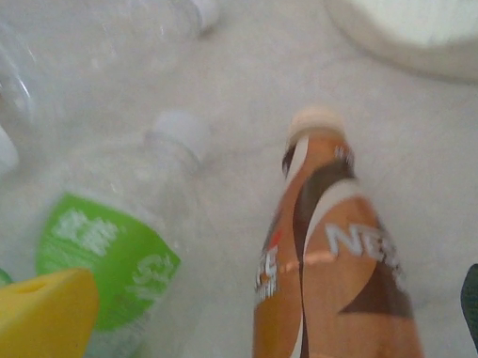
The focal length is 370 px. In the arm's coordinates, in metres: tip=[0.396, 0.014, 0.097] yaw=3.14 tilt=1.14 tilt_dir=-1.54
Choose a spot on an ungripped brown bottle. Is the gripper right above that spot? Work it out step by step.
Ungripped brown bottle: at (330, 278)
Going straight down, the gripper lands at: (287, 317)
Error right in the picture ≈ 0.014 m
Error up in the picture ≈ 0.011 m
Picture right, in the arm's axes = (cos(yaw), sin(yaw)) = (cos(3.14), sin(3.14)) = (-1.000, 0.002)
Picture up, in the arm's axes = (-sin(yaw), cos(yaw)) = (-0.002, -1.000)
Move = error right × picture right + error up × picture up = 0.014 × (-1.000, 0.002) + 0.011 × (-0.002, -1.000) = (-0.014, -0.011) m
Target = tip + move = (0.396, 0.014) + (-0.014, -0.011) = (0.382, 0.003) m
Distance to move = √((-0.014)² + (-0.011)²) = 0.018 m
Lined up (within 0.02 m)? 0.018 < 0.02, so yes
